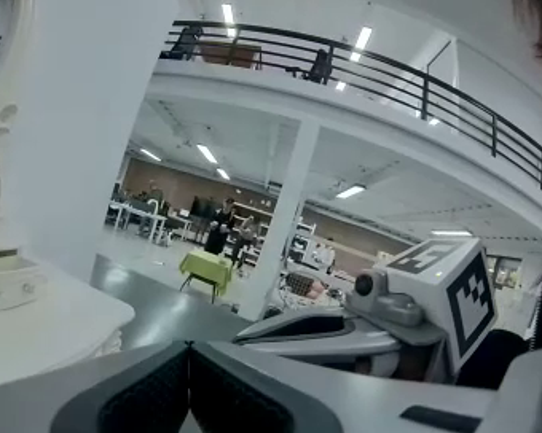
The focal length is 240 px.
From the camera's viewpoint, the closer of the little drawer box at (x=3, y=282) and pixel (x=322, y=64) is the little drawer box at (x=3, y=282).
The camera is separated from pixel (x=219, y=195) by 16ft.
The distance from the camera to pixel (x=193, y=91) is 9ft.
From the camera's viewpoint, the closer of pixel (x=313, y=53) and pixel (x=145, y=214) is pixel (x=313, y=53).
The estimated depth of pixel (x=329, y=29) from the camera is 14ft.
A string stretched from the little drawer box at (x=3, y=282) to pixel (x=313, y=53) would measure 13ft.
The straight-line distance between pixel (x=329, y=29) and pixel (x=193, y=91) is 11ft.
